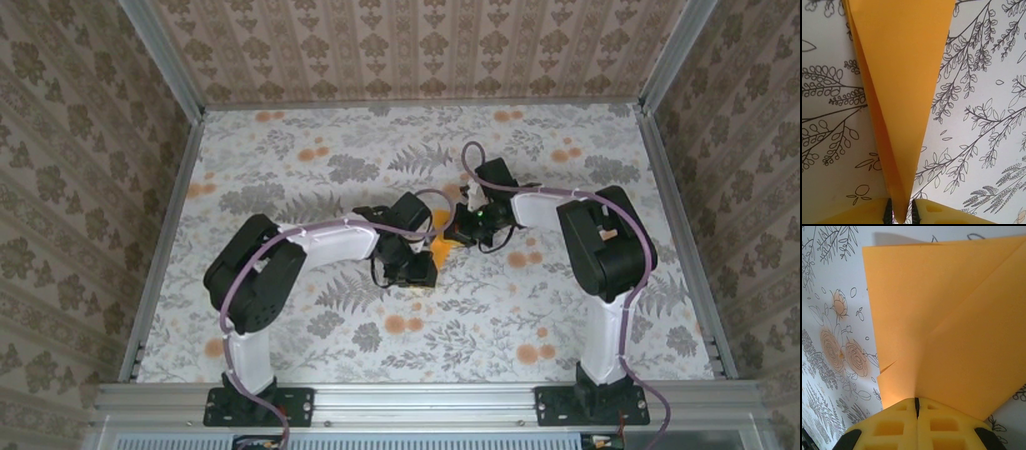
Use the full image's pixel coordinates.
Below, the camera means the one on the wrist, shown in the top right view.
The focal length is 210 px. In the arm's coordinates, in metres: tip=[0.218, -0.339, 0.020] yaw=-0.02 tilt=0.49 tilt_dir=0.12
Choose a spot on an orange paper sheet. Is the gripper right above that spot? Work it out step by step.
Orange paper sheet: pixel (897, 70)
Going straight down, the gripper lands at: (902, 207)
Gap right in the picture ≈ 0.000 m
Gap up in the picture ≈ 0.059 m
Picture right, in the arm's axes = (cos(yaw), sin(yaw)) = (cos(-0.02), sin(-0.02)) = (1.000, -0.020)
Picture up, in the arm's axes = (-sin(yaw), cos(yaw)) = (0.020, 1.000)
Move = gap right · picture right + gap up · picture up = 0.000 · (1.000, -0.020) + 0.059 · (0.020, 1.000) = (0.001, 0.059) m
Goal = tip + move = (0.218, -0.339) + (0.001, 0.059) = (0.219, -0.280) m
Length of the move = √(0.001² + 0.059²) = 0.059 m
Lined up (within 0.02 m)? 0.059 ≥ 0.02, so no
